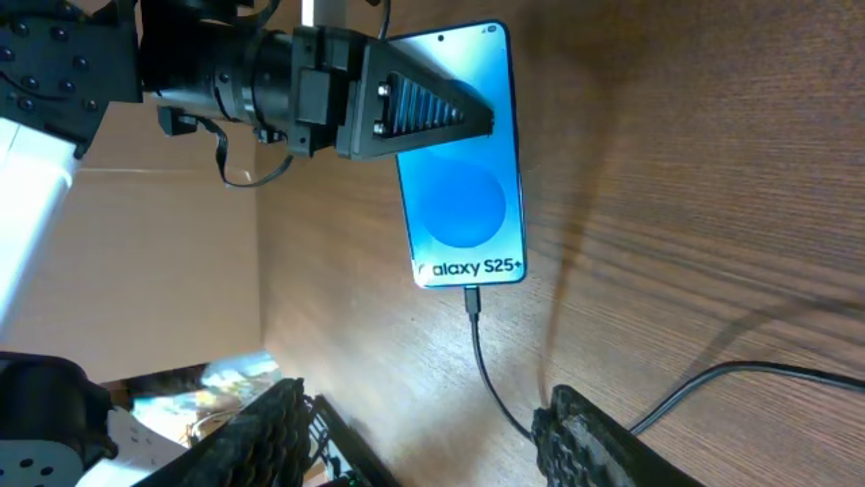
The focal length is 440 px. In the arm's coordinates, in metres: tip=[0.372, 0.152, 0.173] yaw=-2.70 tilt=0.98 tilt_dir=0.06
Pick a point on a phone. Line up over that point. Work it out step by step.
Phone: pixel (461, 187)
Where the gripper would land: (752, 293)
Offset right in the picture: about -0.137 m
Offset up in the picture: about 0.048 m
Picture right, in the arm's axes = (cos(yaw), sin(yaw)) = (cos(-2.70), sin(-2.70)) = (-0.904, -0.427)
Picture up, in the arm's axes = (-sin(yaw), cos(yaw)) = (0.427, -0.904)
Move = offset right * picture right + offset up * picture up = -0.137 * (-0.904, -0.427) + 0.048 * (0.427, -0.904) = (0.144, 0.015) m
Goal = tip + move = (0.372, 0.152) + (0.144, 0.015) = (0.516, 0.167) m
Length of the move = sqrt(0.144^2 + 0.015^2) = 0.145 m
Lined up before the move (within 0.02 m)? 0.145 >= 0.02, so no
